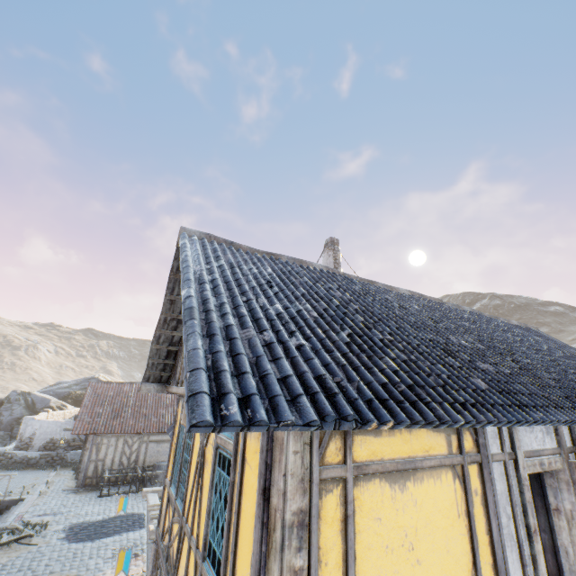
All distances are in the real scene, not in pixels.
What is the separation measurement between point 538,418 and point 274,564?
3.31 meters

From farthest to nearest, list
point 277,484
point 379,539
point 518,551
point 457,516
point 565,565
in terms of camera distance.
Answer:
1. point 565,565
2. point 518,551
3. point 457,516
4. point 379,539
5. point 277,484

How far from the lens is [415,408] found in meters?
2.71

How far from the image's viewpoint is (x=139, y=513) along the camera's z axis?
14.2 m

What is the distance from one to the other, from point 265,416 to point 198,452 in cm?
357

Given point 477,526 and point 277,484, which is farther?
point 477,526

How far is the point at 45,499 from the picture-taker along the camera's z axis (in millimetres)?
15258

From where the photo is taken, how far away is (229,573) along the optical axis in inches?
112

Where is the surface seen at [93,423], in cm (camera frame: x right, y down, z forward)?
(-1229, 855, 1817)

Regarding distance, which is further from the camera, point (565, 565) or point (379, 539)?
point (565, 565)

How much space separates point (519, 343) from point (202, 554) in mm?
8414

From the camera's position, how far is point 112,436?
18219 mm

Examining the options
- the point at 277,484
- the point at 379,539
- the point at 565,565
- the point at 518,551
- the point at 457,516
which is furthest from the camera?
the point at 565,565

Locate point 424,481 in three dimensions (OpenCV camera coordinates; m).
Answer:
(1.50, 2.13, 3.16)

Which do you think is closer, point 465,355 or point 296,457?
point 296,457

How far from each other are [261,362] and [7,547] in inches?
633

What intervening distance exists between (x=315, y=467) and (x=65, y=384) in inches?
1721

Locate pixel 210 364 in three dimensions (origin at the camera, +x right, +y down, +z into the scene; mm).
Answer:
(-608, 601, 2250)

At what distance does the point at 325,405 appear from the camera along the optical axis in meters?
2.20

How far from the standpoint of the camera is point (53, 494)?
1590 cm

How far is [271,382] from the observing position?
2.24m

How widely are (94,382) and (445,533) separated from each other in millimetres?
23957

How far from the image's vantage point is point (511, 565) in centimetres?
345
